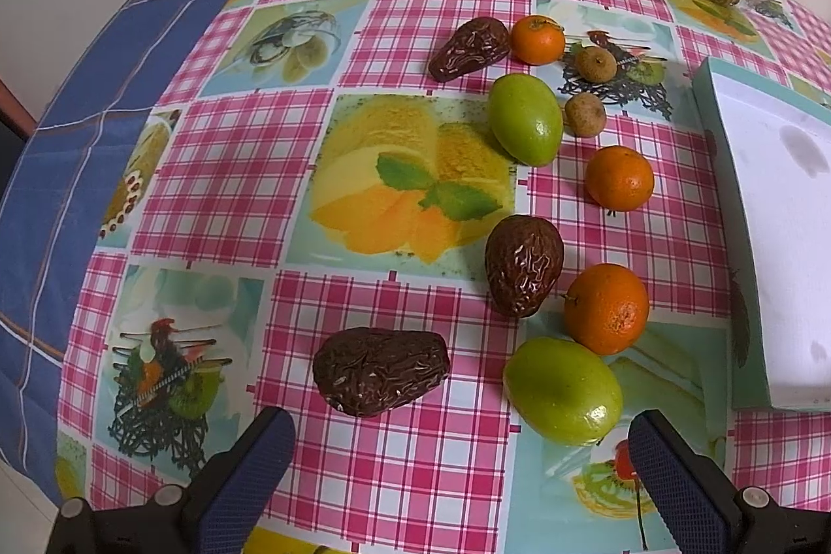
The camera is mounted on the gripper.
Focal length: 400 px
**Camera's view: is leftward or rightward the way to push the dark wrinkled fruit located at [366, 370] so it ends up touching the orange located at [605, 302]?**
rightward

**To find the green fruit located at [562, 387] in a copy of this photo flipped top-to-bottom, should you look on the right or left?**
right

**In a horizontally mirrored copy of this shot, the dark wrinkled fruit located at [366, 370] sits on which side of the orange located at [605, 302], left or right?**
right

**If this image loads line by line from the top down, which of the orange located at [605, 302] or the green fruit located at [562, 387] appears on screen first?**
the orange

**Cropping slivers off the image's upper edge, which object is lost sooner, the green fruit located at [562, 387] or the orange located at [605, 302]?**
the orange

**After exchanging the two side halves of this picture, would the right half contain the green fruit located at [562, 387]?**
no

